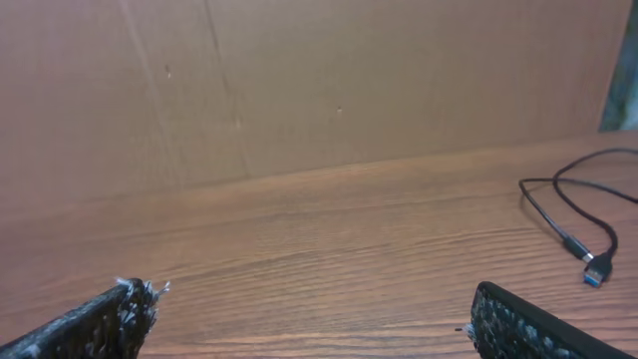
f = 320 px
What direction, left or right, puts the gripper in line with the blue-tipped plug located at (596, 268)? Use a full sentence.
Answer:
The side of the gripper that the blue-tipped plug located at (596, 268) is on is the right.
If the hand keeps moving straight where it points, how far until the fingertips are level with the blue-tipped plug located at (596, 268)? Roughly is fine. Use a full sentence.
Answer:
Along the tool axis, the blue-tipped plug located at (596, 268) sits beyond the tool tip by 17 cm.
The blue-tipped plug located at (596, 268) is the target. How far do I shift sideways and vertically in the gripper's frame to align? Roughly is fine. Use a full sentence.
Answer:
The alignment correction needed for the blue-tipped plug located at (596, 268) in the gripper frame is 26 cm right and 13 cm down.
